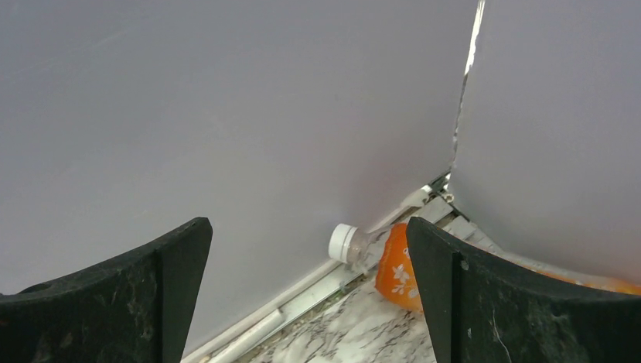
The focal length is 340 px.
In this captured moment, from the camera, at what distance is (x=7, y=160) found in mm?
126

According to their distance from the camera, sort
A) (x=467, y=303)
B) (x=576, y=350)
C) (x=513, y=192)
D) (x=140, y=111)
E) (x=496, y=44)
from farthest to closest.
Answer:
(x=513, y=192)
(x=496, y=44)
(x=140, y=111)
(x=467, y=303)
(x=576, y=350)

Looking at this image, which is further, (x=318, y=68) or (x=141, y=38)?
(x=318, y=68)

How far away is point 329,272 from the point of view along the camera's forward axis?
12.28 inches

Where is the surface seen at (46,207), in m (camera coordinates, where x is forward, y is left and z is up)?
(0.144, 0.119, -0.011)

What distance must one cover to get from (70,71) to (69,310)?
0.094 meters

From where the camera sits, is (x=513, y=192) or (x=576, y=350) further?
(x=513, y=192)

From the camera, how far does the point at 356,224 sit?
0.308m

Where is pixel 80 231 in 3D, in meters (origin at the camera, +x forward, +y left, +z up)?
(0.160, 0.116, -0.024)

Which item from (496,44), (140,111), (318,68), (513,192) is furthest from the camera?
(513,192)

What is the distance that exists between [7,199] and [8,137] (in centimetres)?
2.9

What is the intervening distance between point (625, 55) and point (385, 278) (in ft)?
0.598

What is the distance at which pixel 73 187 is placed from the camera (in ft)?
0.477

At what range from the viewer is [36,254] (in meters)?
0.154

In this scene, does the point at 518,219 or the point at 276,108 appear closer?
the point at 276,108

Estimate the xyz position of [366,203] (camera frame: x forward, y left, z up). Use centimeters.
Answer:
(29.6, -4.1, -1.9)

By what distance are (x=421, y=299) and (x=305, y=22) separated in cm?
13.3

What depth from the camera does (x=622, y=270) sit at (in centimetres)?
22.3

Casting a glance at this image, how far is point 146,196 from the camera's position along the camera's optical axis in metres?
0.169

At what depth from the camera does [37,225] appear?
14.7cm

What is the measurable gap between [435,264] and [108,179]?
144mm

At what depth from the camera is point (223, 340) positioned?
28.3 centimetres

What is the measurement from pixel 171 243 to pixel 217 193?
0.279 ft
